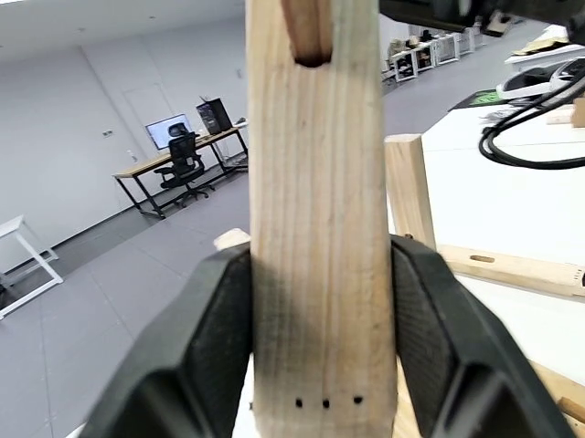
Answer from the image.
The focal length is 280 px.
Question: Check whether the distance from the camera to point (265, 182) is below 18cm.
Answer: yes

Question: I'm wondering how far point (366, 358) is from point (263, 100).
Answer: 7.8cm

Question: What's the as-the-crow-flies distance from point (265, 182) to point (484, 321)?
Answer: 6.2cm

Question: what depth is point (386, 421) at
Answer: 7.7cm

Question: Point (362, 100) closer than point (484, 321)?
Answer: no

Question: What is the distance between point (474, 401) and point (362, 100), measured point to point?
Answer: 7.5cm

